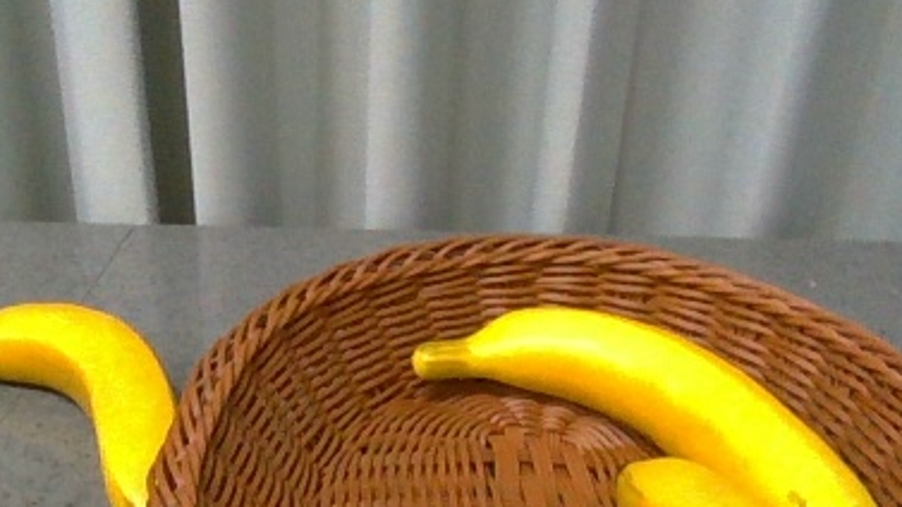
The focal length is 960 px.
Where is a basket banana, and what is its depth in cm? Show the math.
Pixel: (630, 369)
Edges: (483, 327), (869, 495)
Span in the image = sqrt((869 - 483)**2 + (495 - 327)**2) = 421 px
True span ~ 15.8 cm
Depth = focal length * true span / span in the image = 960 * 15.8 / 421 = 36.0 cm
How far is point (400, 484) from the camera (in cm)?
36.0
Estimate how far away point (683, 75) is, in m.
0.604
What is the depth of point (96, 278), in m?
0.559
